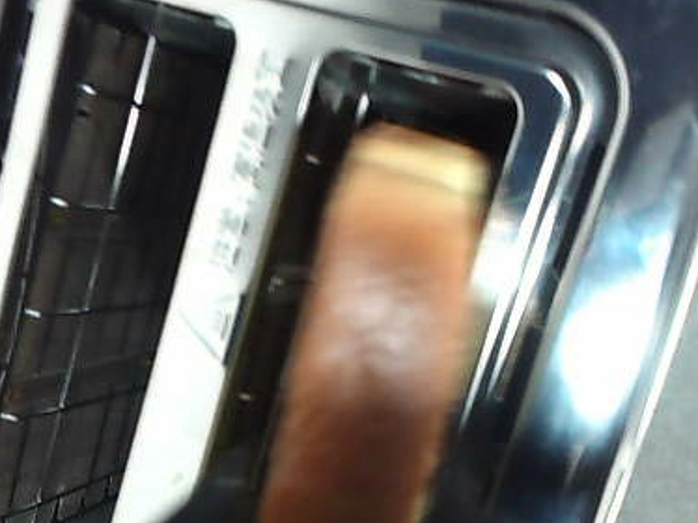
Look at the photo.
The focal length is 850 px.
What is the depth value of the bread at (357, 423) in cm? I'd estimate 9.5 centimetres.
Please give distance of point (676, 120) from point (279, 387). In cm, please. roughly 8.6 centimetres
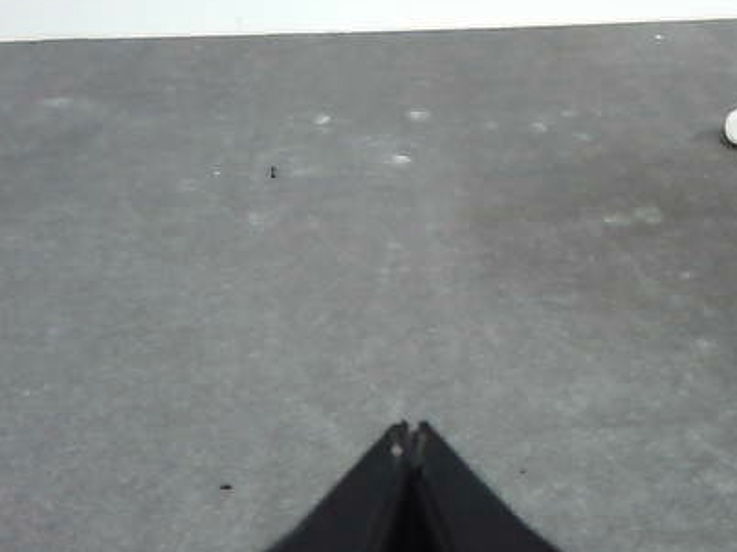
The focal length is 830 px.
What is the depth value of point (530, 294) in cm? I'd estimate 37.4 centimetres.
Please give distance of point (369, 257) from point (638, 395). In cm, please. roughly 14.7 centimetres
